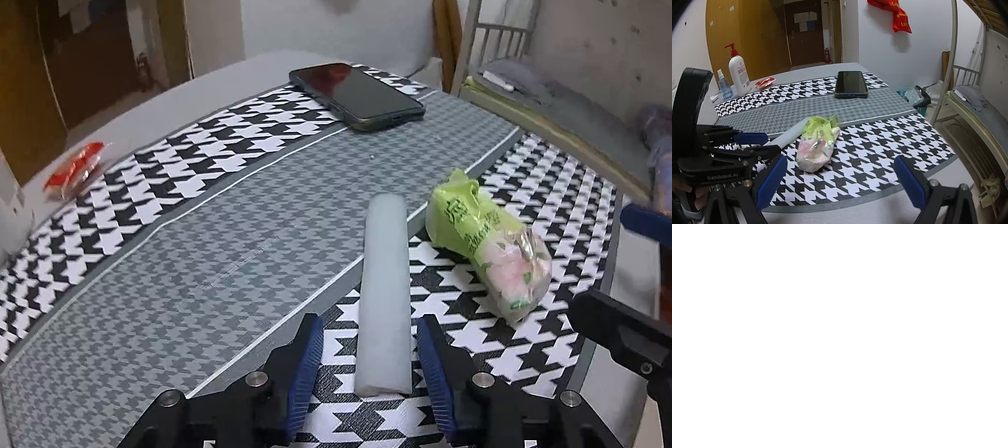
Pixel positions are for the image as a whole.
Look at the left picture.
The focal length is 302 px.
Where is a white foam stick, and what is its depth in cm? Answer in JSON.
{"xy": [385, 295], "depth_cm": 13.1}
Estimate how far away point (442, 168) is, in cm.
21.4
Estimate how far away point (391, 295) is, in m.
0.131
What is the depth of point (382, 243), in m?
0.150
